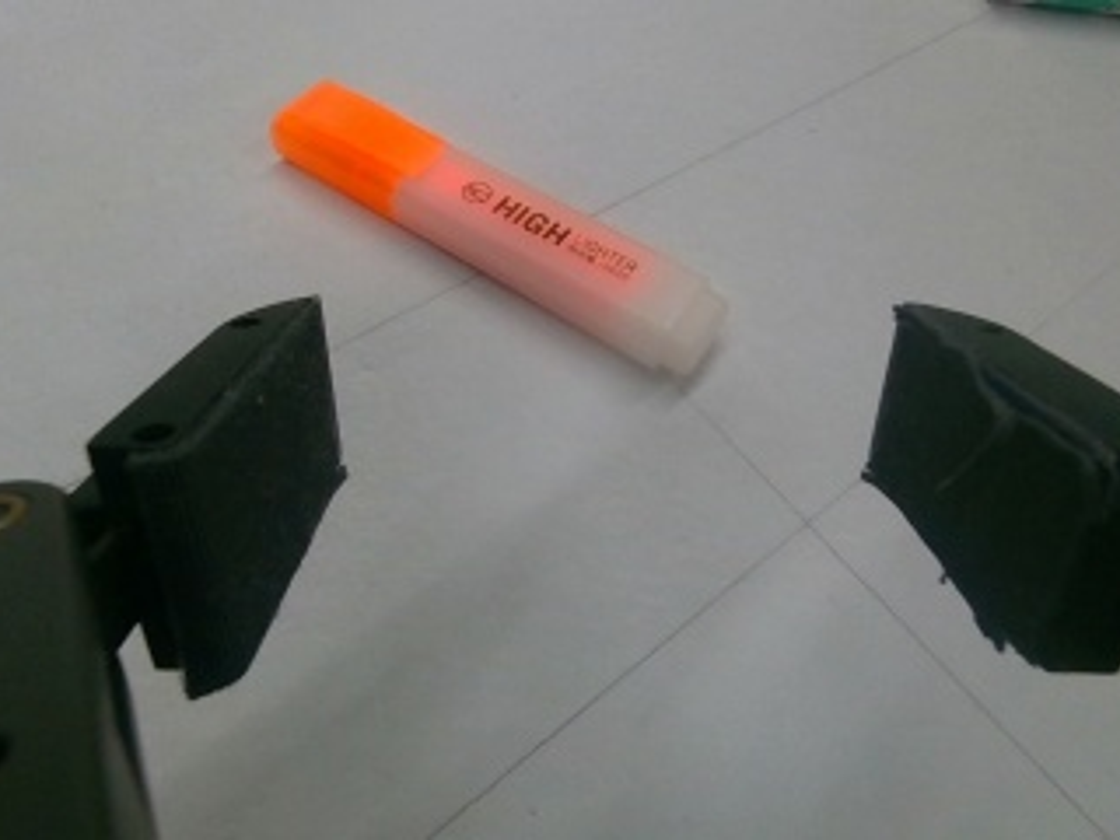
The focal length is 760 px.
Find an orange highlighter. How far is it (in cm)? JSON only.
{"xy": [502, 229], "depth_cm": 17.5}
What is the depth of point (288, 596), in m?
0.14
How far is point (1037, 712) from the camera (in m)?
0.14
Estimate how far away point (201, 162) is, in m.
0.19
